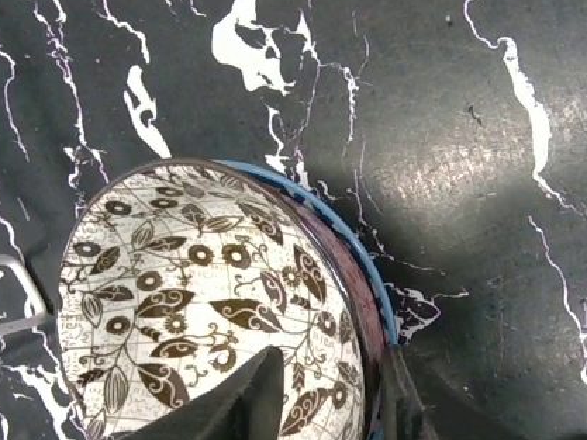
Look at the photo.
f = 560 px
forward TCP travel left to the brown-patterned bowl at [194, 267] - 52 mm.
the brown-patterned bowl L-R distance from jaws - Left 51 mm.
